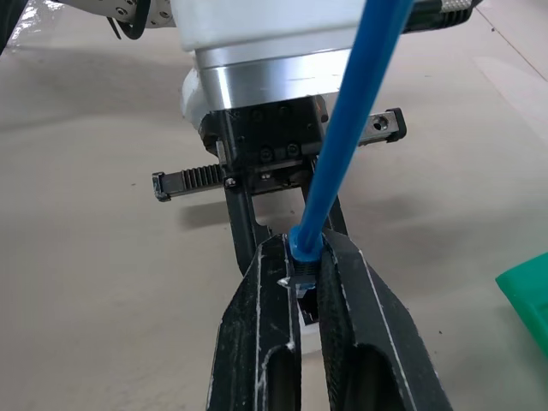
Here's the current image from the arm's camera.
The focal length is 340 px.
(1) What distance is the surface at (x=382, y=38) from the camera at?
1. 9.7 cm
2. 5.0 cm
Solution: 2. 5.0 cm
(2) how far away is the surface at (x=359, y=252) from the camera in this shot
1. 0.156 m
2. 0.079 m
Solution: 2. 0.079 m
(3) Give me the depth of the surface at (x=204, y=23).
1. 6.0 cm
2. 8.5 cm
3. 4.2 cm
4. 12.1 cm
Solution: 2. 8.5 cm
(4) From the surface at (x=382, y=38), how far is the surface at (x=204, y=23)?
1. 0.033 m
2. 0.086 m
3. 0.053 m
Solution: 3. 0.053 m
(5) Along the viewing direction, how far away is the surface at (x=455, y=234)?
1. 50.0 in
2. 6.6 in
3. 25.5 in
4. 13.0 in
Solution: 2. 6.6 in
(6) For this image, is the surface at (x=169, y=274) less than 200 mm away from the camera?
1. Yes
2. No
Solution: 1. Yes
